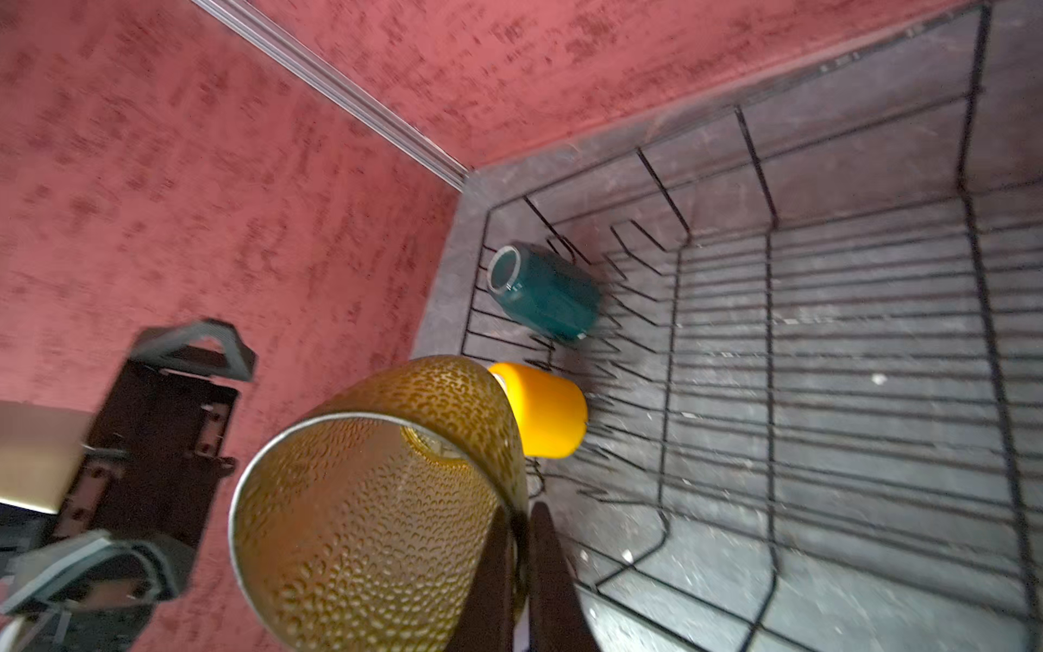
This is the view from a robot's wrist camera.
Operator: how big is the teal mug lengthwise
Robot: roughly 5.0 inches
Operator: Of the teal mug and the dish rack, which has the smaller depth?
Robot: the dish rack
